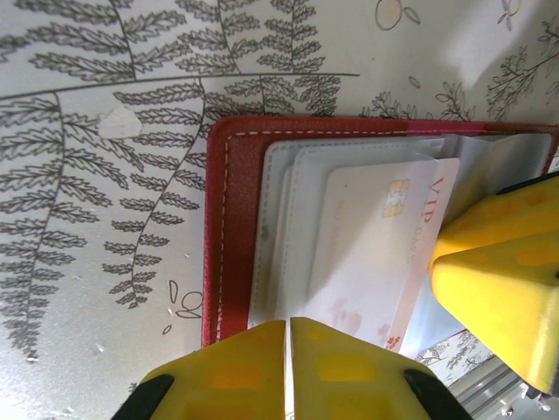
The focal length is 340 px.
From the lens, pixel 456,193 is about 12.4 cm away.
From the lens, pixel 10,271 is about 6.4 cm away.
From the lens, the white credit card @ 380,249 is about 11.0 cm away.
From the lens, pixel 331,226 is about 9.5 cm away.
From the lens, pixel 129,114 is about 6.4 cm away.
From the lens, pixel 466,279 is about 10.4 cm away.
